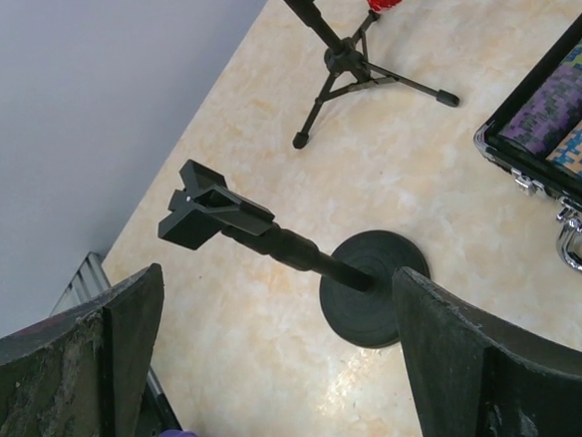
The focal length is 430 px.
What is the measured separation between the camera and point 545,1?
40.1 cm

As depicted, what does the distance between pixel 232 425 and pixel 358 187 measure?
28.6cm

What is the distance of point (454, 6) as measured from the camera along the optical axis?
0.465 metres

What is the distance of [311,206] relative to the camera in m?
0.494

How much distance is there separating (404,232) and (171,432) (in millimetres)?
324

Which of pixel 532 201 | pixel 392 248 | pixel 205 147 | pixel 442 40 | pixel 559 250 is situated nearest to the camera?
pixel 559 250

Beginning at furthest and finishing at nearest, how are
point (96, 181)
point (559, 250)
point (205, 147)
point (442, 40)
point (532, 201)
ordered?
point (96, 181)
point (205, 147)
point (442, 40)
point (532, 201)
point (559, 250)

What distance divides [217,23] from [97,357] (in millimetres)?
746

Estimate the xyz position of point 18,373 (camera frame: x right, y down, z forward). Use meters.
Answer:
(-0.043, 0.025, 0.067)

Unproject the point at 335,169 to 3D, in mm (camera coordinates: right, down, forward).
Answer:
(50, -56, 490)

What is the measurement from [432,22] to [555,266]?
11.84 inches

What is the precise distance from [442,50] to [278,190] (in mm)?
242

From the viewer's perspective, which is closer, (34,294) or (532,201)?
(532,201)

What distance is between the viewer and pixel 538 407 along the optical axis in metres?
0.064

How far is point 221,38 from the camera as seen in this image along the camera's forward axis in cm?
75.5

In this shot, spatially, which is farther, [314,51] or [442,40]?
[314,51]

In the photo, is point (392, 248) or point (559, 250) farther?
point (392, 248)

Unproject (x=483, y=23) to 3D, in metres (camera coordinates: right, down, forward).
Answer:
(0.196, -0.198, 0.434)

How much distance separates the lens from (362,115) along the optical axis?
495mm

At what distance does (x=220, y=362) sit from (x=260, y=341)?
0.206ft

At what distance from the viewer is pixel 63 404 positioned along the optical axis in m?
0.081

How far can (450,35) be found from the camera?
17.92 inches

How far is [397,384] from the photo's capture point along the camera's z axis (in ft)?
1.194
